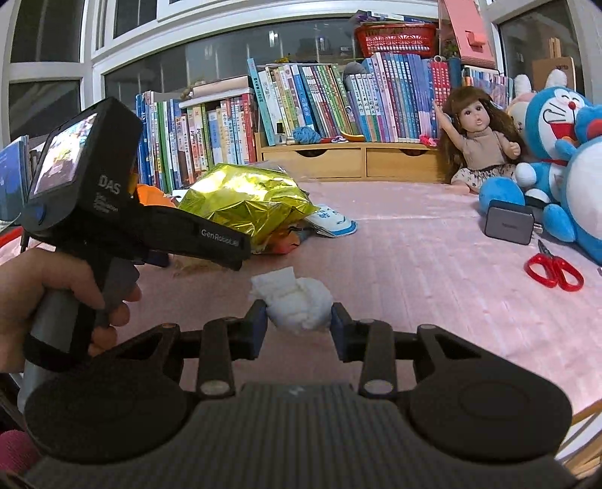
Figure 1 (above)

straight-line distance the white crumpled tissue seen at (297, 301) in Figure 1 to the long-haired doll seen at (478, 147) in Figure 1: 0.554 m
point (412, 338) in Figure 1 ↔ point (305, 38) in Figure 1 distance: 0.995 m
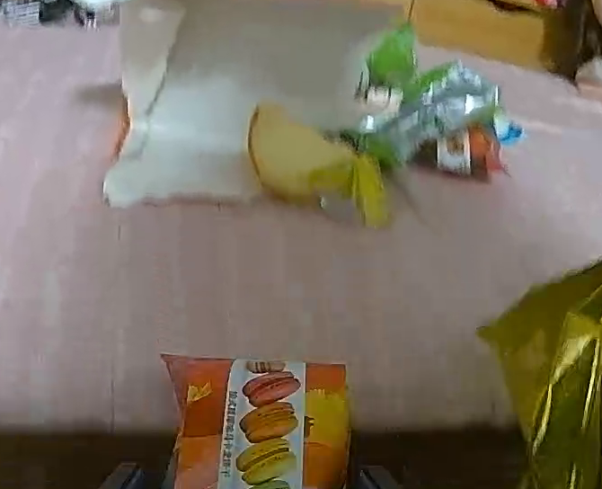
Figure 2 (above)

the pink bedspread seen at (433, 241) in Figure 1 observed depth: 0.299 m
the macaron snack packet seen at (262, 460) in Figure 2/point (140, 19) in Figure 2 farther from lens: point (140, 19) in Figure 2
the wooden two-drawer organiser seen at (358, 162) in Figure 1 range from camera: 0.636 m
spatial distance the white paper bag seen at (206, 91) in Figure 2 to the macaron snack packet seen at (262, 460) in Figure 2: 0.250 m
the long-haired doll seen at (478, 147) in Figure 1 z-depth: 0.468 m
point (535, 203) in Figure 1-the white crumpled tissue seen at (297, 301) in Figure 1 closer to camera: the white crumpled tissue seen at (297, 301) in Figure 1
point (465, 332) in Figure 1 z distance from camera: 0.161 m
